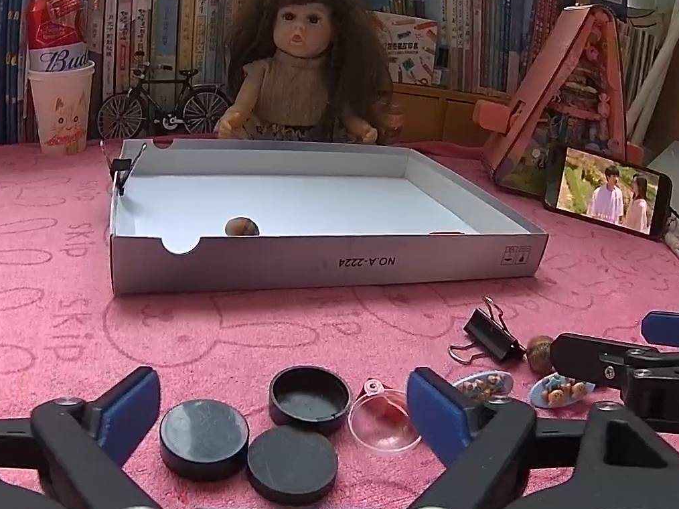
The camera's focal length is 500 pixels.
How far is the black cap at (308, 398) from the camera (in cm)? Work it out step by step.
Actual size ≈ 3.4 cm
Opposite edges: (268, 389), (348, 407)
Size in the image = √((348 − 268)² + (407 − 389)²) = 82 px
Distance from the camera = focal length × actual size ÷ size in the image = 500 × 3.4 ÷ 82 = 20.7 cm
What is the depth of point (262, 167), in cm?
49.3
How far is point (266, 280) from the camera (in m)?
0.29
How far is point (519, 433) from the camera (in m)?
0.08
